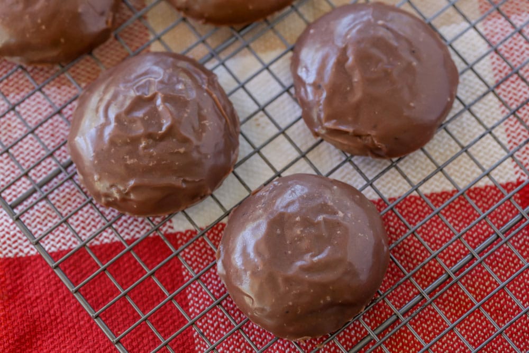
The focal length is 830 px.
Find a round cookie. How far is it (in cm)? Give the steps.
Location: (302, 255)
Edges: (228, 291), (380, 218)
Size in the image = √((380 - 228)² + (291 - 218)²) = 169 px
Real size ≈ 6.4 cm
Depth = focal length × real size / size in the image = 830 × 6.4 / 169 = 31.4 cm
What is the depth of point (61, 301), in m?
0.350
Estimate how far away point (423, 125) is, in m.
0.330
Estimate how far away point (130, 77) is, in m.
0.331
